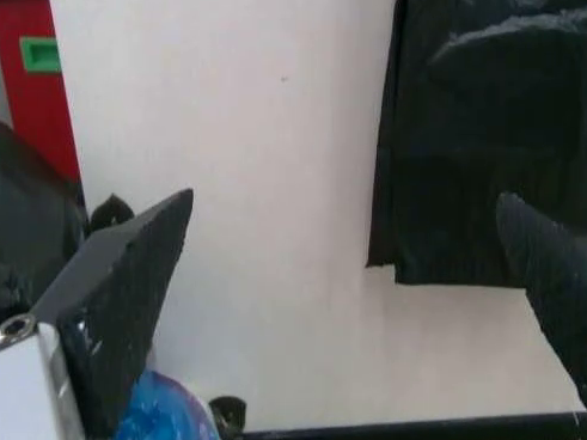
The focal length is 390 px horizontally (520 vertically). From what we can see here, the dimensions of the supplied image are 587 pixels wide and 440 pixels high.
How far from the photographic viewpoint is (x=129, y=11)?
1.537 feet

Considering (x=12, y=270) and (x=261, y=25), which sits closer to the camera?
(x=12, y=270)

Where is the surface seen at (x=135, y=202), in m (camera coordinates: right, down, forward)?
(-0.216, -0.018, 0.542)

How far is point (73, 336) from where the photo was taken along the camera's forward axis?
7.5 centimetres

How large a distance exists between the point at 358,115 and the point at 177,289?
12.75 inches

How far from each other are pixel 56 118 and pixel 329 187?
1.516ft

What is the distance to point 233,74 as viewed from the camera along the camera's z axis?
19.38 inches

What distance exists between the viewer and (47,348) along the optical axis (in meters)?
0.070

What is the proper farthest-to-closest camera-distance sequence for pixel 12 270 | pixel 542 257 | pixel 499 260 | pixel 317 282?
1. pixel 317 282
2. pixel 499 260
3. pixel 12 270
4. pixel 542 257

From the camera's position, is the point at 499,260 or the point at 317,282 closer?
the point at 499,260

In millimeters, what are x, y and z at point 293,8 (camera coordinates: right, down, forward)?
(1, -194, 469)

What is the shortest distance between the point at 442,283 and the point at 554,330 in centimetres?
42.4

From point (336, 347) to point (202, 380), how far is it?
22.0 cm

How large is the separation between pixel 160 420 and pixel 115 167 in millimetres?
252

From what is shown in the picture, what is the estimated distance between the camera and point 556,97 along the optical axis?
1.335 feet

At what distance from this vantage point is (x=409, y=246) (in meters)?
0.489

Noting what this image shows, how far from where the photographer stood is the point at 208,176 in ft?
1.748

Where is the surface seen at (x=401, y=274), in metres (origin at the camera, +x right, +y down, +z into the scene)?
(0.141, 0.053, 0.500)

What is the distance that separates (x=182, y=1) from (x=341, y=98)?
0.706ft

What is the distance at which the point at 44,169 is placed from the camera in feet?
1.739

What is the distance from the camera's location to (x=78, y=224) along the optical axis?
50.9 cm

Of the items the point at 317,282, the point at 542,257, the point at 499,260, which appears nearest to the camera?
the point at 542,257

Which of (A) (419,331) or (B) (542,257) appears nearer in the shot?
(B) (542,257)
